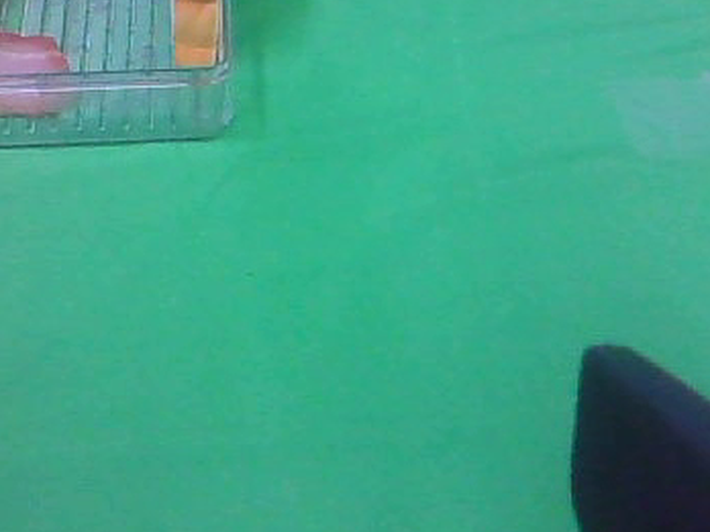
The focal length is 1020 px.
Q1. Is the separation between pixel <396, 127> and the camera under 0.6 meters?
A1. Yes.

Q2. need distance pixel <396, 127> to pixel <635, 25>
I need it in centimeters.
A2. Looks like 13.9 centimeters.

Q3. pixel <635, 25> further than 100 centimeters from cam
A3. No.

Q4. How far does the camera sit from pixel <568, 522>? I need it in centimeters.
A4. I'd say 36.7 centimeters.

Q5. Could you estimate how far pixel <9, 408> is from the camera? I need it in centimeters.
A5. Pixel <9, 408> sits about 37.3 centimeters away.

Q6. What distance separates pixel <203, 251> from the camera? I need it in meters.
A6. Maybe 0.417 meters.

